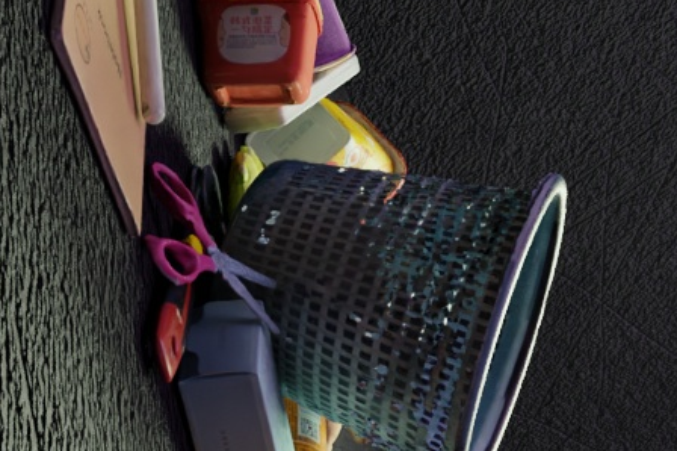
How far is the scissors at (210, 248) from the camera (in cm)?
81.6
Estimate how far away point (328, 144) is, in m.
1.204
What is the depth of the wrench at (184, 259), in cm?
85.6
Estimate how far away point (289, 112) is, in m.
1.145
